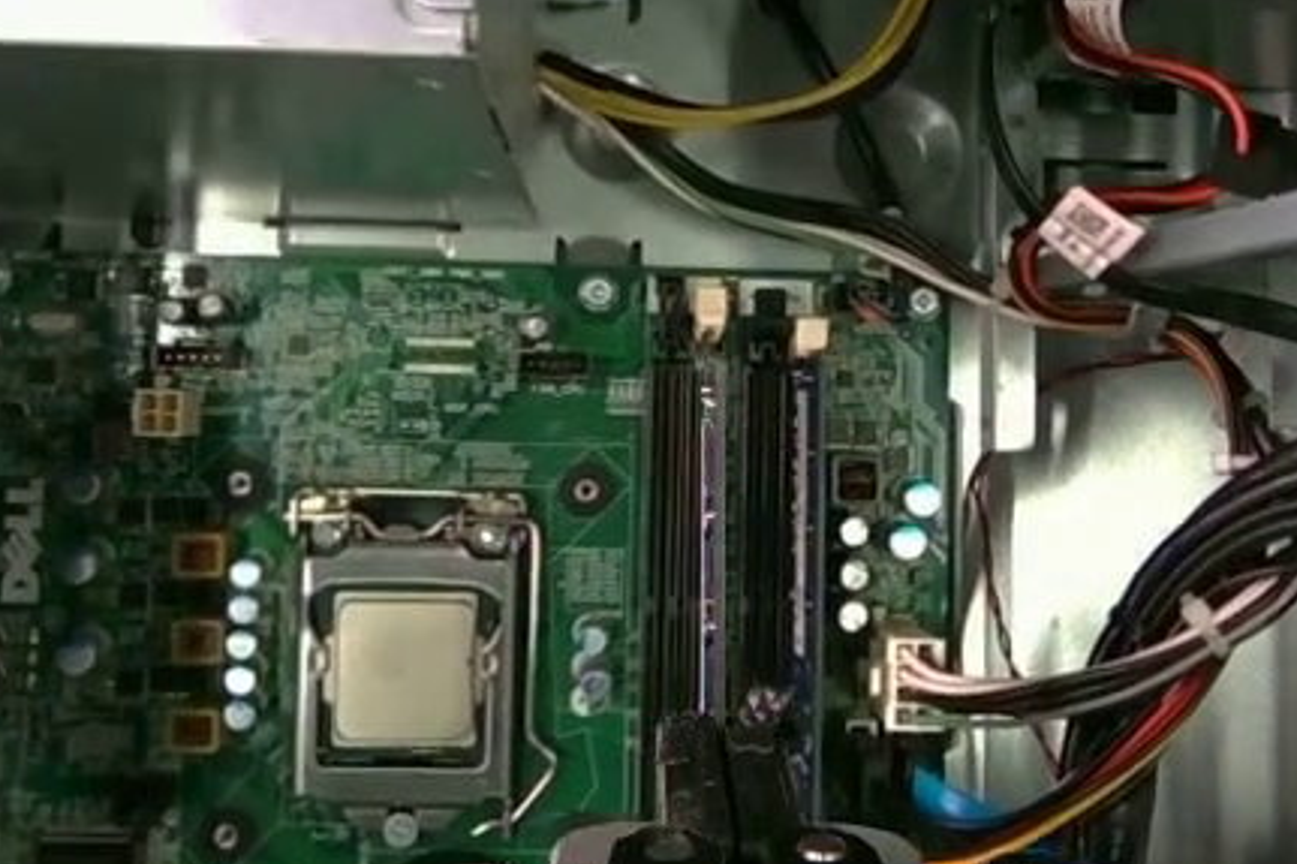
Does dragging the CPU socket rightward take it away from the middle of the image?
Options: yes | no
no

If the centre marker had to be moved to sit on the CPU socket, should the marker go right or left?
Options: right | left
left

